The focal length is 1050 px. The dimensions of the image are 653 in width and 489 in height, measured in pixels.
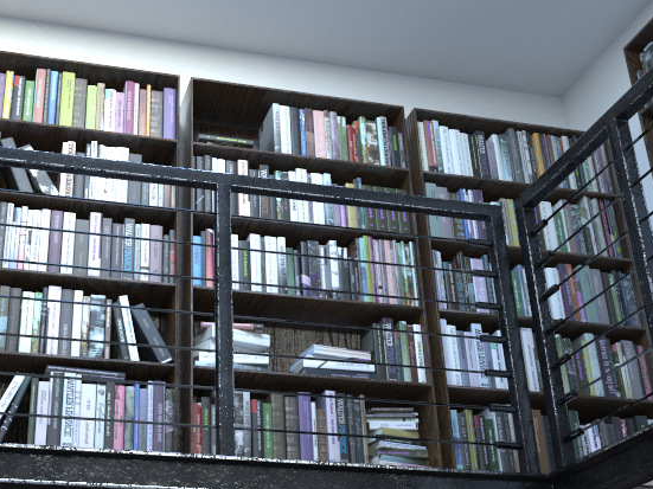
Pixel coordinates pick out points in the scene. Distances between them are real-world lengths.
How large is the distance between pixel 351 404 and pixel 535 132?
1.52 metres

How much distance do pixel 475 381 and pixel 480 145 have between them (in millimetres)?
1023

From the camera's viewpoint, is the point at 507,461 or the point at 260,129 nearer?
the point at 507,461

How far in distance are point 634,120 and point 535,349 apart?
1.09 metres

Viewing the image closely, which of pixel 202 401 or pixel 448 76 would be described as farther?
pixel 448 76

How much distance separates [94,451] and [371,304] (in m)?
1.45

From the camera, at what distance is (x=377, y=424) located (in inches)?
141

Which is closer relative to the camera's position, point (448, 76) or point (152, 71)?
point (152, 71)

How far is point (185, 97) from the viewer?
3.97 m

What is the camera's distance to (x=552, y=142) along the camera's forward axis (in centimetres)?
439

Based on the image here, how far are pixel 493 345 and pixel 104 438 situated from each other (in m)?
1.45

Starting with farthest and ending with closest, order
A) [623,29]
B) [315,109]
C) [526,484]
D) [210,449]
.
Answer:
[623,29] → [315,109] → [210,449] → [526,484]

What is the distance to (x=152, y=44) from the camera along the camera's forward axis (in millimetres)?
4269

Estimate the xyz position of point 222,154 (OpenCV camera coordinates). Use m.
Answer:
(-0.39, -0.33, 3.85)

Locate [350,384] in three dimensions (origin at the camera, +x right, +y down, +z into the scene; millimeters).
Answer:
(78, 476, 3605)

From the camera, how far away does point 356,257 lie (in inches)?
151

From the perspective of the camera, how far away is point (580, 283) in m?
4.11

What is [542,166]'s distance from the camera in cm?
429

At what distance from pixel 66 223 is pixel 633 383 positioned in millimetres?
2131

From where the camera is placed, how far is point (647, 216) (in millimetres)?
2656

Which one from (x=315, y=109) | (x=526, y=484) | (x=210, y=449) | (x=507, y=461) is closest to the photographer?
(x=526, y=484)

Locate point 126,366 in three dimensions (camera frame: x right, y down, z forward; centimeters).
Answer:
(-65, 39, 335)

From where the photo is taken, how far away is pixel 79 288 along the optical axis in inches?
137
